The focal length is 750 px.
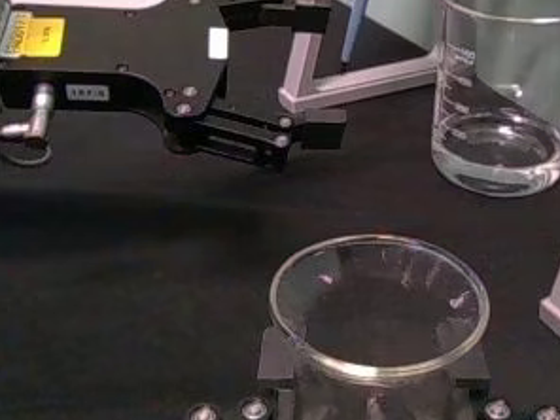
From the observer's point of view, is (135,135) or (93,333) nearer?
(93,333)

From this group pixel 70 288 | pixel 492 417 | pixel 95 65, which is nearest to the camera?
pixel 492 417

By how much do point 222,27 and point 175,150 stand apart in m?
0.061

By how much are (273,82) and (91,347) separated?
319 mm

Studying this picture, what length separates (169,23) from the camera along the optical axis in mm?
332

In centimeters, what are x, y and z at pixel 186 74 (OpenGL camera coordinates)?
(-4.0, 5.8, -31.7)

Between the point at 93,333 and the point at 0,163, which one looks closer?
the point at 93,333

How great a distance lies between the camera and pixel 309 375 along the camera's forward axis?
14.8 centimetres

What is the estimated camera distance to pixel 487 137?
0.440m

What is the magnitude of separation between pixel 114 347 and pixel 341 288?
0.697 feet

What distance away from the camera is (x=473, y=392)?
14.7 cm

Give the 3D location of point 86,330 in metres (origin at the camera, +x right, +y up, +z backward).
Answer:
(-0.090, -0.055, -0.365)

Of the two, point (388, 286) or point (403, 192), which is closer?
point (388, 286)

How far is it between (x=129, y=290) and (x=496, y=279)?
0.189 m

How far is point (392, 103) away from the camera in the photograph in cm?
57.2

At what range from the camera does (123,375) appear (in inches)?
13.37

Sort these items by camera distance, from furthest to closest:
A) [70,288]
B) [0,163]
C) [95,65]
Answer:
[0,163] → [70,288] → [95,65]

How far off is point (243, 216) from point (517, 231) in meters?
0.159

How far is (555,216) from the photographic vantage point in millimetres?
436

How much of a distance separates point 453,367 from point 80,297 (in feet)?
0.894

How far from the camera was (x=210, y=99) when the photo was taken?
314 mm

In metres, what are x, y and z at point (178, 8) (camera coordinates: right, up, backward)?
(-0.046, 0.093, -0.338)

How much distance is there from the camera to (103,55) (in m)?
0.318
